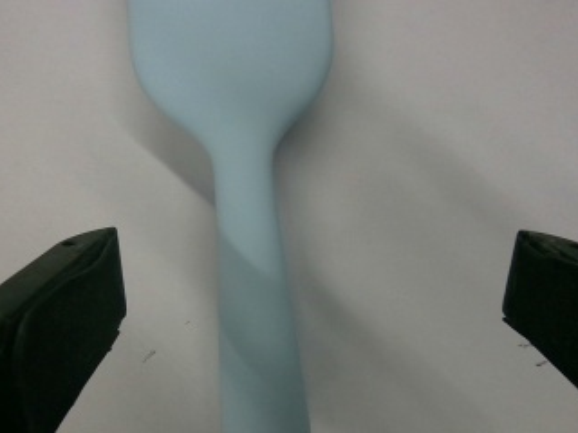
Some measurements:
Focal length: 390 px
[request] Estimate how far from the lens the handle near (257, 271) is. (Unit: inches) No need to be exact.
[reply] 5 in.
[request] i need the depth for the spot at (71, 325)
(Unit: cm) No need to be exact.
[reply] 7 cm.
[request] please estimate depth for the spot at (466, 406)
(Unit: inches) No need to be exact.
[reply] 6 in.
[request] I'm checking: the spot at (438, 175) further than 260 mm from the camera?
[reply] No.
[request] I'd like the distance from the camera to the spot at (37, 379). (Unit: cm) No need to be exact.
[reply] 6 cm.
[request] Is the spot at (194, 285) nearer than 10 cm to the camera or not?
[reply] No.
